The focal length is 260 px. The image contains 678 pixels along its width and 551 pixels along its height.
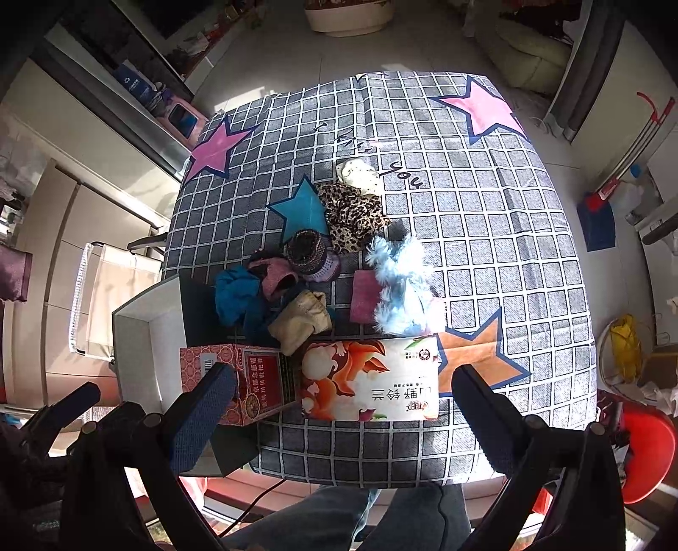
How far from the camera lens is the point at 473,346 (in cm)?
31.0

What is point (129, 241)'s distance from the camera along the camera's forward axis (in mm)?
1067

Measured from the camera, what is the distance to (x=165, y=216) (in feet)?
3.95

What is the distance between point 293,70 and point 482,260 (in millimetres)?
1935

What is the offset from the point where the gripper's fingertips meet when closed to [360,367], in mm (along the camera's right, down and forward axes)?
(20, 48, 146)

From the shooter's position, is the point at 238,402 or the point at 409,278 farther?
the point at 409,278

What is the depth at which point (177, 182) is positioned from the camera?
4.152ft

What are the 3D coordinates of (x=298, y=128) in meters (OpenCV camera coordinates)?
(-0.089, -0.331, 0.459)

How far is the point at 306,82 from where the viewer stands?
1305 millimetres

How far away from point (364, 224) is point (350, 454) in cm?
31.4

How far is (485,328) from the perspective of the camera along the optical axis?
0.31 metres

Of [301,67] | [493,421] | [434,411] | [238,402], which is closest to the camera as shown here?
[493,421]

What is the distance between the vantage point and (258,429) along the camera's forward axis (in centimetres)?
34.6

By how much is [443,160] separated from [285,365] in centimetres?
40.1

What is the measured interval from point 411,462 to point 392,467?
0.087 feet

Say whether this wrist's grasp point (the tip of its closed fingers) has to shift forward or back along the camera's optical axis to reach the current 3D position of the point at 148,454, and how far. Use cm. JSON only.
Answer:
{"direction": "back", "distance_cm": 8.0}

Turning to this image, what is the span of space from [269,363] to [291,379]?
2.23 inches

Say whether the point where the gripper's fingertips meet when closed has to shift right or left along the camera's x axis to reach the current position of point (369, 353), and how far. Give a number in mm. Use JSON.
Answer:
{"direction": "right", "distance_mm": 29}

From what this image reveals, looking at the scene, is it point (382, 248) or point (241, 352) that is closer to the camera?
point (241, 352)

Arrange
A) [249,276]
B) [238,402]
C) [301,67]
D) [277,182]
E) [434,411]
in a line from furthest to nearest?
1. [301,67]
2. [277,182]
3. [249,276]
4. [434,411]
5. [238,402]

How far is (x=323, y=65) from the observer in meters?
1.32

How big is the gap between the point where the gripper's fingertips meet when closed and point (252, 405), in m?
0.15

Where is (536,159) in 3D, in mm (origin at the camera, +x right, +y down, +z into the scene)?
(354, -237, 332)

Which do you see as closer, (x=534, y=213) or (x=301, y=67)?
(x=534, y=213)

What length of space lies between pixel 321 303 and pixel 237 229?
239 mm

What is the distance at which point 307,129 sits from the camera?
1.491 feet

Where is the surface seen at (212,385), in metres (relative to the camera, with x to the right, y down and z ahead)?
(-0.052, 0.039, 0.091)
